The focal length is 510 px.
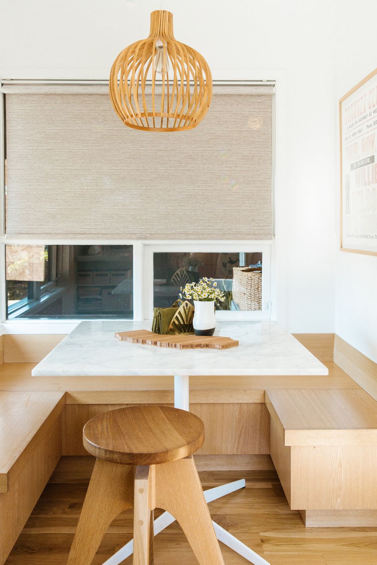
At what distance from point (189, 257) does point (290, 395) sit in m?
1.12

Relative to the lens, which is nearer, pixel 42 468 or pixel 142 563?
pixel 142 563

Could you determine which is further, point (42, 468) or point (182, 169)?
point (182, 169)

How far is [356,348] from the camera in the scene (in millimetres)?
2701

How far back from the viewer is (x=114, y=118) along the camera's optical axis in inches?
118

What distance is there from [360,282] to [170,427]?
143cm

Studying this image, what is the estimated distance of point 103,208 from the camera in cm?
302

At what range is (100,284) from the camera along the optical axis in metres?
3.14

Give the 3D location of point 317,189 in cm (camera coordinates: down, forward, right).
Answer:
(-56, 305, 77)

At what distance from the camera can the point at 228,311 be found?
3153mm

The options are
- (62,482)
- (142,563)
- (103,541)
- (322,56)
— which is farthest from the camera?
(322,56)

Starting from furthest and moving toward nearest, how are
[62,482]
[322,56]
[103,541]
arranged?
[322,56] → [62,482] → [103,541]

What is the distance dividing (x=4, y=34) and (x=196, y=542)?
9.36 feet

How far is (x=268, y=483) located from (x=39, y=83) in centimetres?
252

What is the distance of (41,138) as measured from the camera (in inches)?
118

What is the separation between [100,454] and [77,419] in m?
1.04

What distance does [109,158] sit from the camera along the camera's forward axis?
3.00 metres

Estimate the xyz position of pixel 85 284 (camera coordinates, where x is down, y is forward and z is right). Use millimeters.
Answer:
(15, 3136, -637)

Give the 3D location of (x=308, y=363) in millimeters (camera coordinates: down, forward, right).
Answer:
(284, 1769, 420)

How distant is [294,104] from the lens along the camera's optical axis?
3008 mm

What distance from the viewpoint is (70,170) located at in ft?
9.88

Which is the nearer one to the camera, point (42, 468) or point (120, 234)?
point (42, 468)

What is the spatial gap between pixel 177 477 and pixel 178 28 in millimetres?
2498
